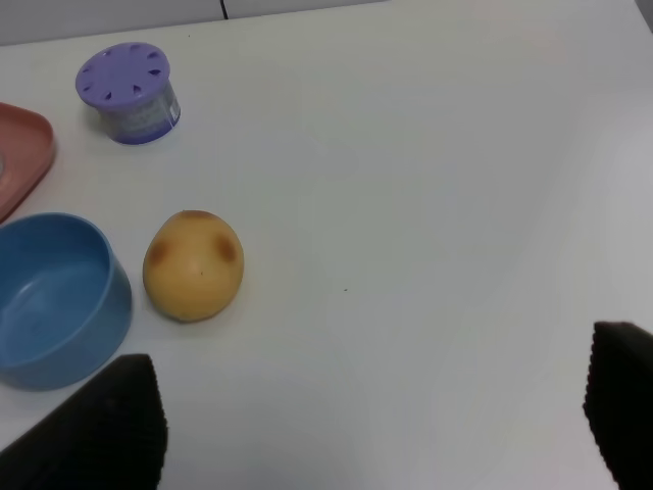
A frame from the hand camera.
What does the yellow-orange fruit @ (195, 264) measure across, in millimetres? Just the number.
63
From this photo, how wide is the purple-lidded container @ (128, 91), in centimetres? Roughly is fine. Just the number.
7
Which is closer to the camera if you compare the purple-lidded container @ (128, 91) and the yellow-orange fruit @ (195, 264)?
yellow-orange fruit
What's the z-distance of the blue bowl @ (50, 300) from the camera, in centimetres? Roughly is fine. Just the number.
45
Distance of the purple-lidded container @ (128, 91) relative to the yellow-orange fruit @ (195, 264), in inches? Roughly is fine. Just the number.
7
